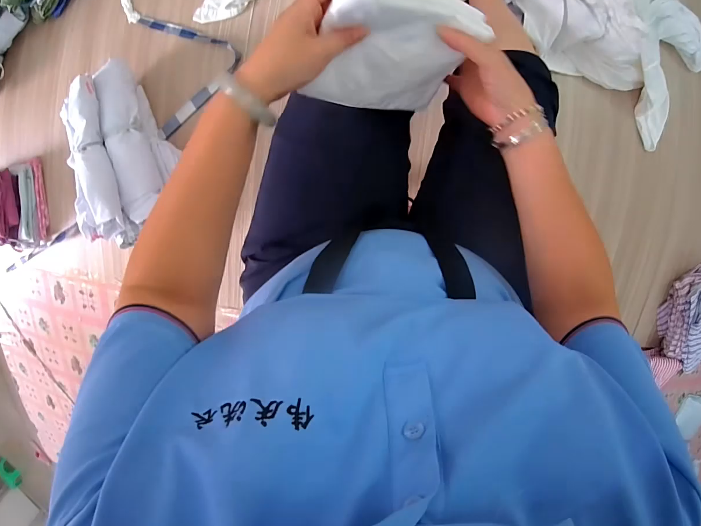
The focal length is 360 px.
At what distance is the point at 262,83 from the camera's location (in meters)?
0.24

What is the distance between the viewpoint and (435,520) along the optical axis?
0.13m

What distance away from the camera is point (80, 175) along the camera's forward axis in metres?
0.57

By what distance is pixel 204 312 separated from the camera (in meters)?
0.30

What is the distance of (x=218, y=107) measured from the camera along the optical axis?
10.15 inches

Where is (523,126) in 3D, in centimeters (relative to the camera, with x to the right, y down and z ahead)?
(17.4, -13.6, 30.7)

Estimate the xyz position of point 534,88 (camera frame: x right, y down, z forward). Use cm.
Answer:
(24.6, -23.0, 38.4)

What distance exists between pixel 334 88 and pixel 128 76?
0.60 m

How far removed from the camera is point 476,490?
13.7 centimetres

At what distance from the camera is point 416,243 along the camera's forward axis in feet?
1.18

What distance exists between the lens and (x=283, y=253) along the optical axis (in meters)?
0.41

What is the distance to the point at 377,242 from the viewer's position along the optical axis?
35.0 centimetres

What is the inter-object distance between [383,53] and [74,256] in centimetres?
102.6

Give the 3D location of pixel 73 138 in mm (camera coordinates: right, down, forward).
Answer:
(-586, -274, 557)
